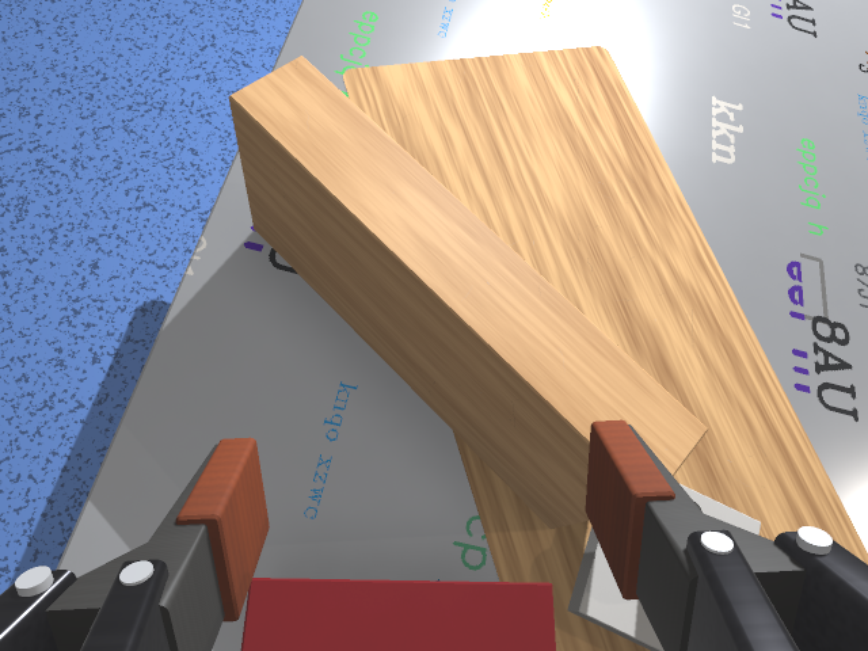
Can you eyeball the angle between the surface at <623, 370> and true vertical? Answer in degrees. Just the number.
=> 90
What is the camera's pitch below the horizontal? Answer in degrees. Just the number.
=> 65
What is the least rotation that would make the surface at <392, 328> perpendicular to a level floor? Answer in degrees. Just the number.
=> 0
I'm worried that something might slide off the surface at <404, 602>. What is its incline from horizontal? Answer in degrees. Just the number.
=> 0
